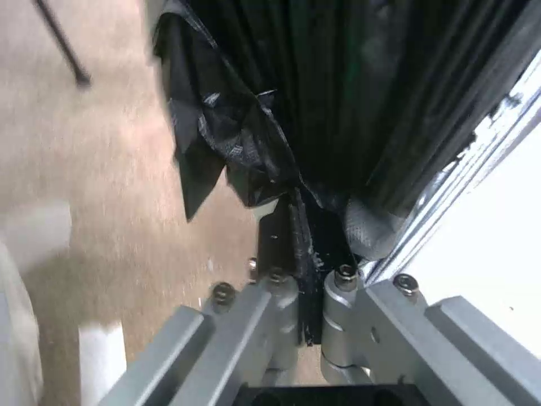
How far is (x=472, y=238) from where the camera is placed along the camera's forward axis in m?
0.47

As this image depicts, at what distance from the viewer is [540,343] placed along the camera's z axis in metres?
0.41

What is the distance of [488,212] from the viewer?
0.45 meters
